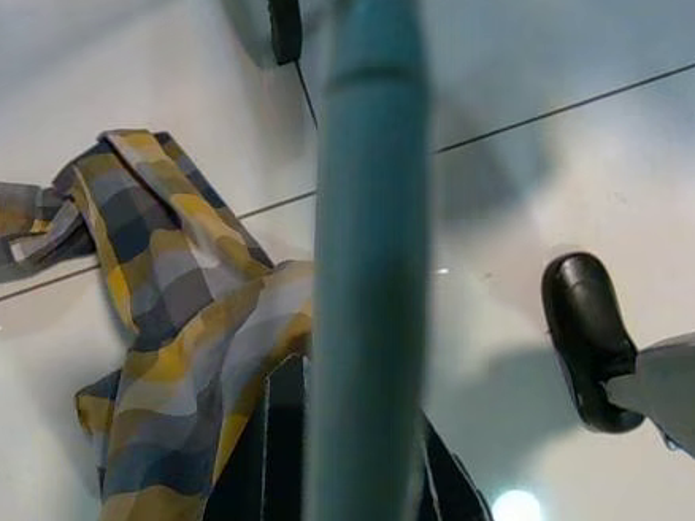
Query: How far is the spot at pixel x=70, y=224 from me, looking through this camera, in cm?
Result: 59.2 cm from the camera.
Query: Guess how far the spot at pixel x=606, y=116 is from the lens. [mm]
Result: 688 mm from the camera.
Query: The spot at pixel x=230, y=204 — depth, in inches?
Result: The spot at pixel x=230, y=204 sits about 25.6 in away.
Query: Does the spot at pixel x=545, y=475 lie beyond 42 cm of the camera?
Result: Yes
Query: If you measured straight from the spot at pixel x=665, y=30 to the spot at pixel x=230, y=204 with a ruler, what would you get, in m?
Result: About 0.477 m, straight-line.
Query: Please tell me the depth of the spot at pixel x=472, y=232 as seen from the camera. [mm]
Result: About 675 mm.
